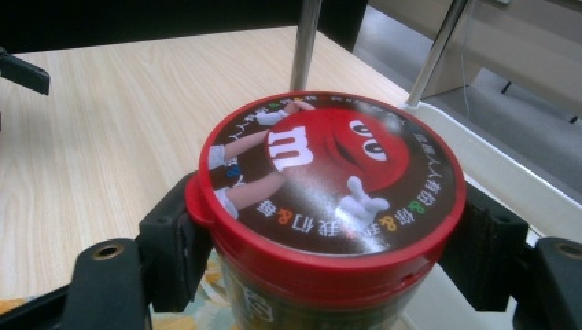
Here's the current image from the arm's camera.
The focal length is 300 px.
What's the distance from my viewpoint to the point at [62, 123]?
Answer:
~34.8 centimetres
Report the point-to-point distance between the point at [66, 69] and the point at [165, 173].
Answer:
~26.2 centimetres
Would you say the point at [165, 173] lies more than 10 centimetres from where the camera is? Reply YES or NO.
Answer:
YES
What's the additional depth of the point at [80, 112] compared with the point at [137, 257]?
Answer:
~30.3 centimetres
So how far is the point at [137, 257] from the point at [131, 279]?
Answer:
~0.7 centimetres
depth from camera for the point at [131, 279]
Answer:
~5.5 centimetres
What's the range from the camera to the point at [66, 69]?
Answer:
~42.2 centimetres
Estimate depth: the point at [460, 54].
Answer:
~147.5 centimetres
